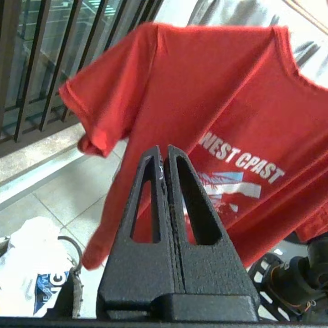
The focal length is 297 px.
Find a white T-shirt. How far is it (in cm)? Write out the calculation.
Pixel: (35, 268)
Opposite edges: (2, 255), (56, 293)
Span in the image = √((56 − 2)² + (293 − 255)²) = 66 px
Actual span ≈ 20.2 cm
Distance = focal length × actual span ÷ span in the image = 297 × 20.2 ÷ 66 = 90.9 cm
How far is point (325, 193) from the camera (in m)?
0.416
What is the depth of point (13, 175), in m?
1.135
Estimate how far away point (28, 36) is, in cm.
89.2
